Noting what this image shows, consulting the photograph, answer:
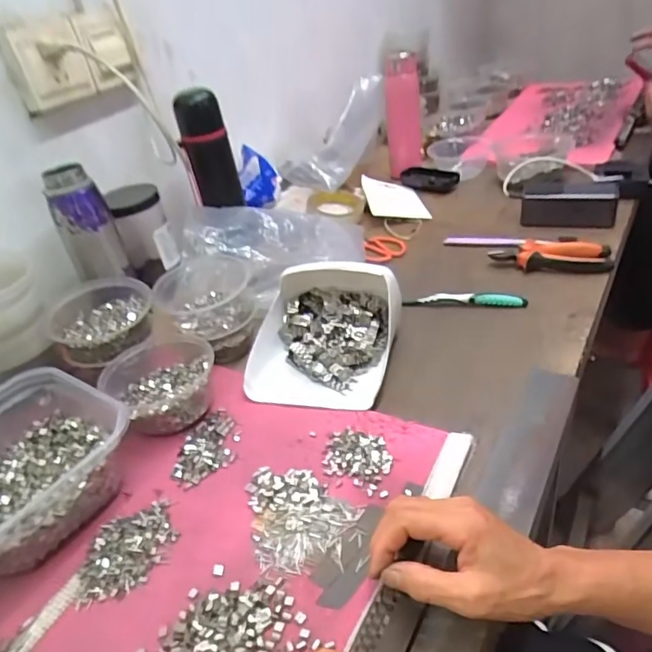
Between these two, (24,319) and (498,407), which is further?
(24,319)

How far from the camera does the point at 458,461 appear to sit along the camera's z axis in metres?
0.455

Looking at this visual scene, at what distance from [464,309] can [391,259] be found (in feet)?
0.558

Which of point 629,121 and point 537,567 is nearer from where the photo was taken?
point 537,567

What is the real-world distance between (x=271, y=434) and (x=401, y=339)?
7.68 inches

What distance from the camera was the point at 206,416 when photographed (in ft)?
1.789

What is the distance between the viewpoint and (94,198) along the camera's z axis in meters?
0.654

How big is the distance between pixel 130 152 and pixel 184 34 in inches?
18.05

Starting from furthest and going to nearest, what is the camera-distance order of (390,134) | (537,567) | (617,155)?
(390,134)
(617,155)
(537,567)

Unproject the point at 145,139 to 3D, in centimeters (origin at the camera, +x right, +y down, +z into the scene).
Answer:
(-24.5, -25.3, 72.9)

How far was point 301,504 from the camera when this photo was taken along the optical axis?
44.0 centimetres

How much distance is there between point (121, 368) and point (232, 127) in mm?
1009

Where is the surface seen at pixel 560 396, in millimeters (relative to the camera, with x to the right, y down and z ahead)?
(226, 68, 504)

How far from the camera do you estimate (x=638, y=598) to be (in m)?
0.323

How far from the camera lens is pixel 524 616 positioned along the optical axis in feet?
1.055

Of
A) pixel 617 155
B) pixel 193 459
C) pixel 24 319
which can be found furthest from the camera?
pixel 617 155

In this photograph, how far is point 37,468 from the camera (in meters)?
0.509

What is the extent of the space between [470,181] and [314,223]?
350 mm

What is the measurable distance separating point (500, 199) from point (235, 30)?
0.597 m

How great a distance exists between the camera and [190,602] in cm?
38.8

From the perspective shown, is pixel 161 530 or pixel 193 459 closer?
pixel 161 530

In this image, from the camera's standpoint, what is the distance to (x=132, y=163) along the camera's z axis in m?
0.758

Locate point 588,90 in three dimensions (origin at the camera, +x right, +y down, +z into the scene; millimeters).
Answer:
(625, -560, 1257)
